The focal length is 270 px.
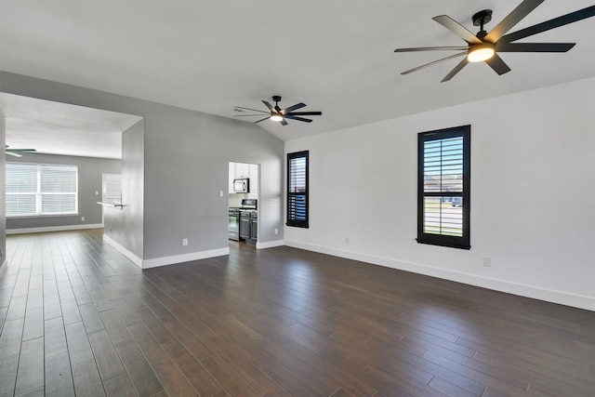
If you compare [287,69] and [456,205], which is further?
[456,205]

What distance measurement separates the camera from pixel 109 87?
3.94m

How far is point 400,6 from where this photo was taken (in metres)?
2.27

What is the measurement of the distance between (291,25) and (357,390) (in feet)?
10.1

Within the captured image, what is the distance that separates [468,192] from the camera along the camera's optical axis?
3912 millimetres

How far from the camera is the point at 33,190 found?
28.1 ft

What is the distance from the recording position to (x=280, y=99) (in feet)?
14.0

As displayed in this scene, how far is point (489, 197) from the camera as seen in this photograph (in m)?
3.74

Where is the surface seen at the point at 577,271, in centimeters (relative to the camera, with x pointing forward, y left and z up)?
(315, -332, -87)

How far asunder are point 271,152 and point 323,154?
1331 mm

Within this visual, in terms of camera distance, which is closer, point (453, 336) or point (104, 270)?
point (453, 336)

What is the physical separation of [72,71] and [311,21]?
123 inches

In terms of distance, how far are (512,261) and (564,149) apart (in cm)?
153

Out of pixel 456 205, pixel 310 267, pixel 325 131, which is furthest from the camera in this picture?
pixel 325 131

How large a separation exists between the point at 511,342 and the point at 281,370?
2095 mm

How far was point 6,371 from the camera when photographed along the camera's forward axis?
1960 millimetres

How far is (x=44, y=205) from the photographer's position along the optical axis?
873 centimetres

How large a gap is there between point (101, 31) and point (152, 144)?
2.22 metres

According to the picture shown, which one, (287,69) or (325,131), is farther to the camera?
(325,131)

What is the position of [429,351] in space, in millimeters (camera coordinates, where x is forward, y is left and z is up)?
(2244, -1118, -1294)

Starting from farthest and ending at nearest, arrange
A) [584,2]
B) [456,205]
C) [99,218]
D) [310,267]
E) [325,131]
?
[99,218] > [325,131] > [310,267] > [456,205] > [584,2]

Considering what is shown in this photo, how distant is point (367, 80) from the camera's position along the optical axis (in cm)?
369

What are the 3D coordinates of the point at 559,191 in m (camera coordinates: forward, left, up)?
(3.28, -3.22, 0.08)
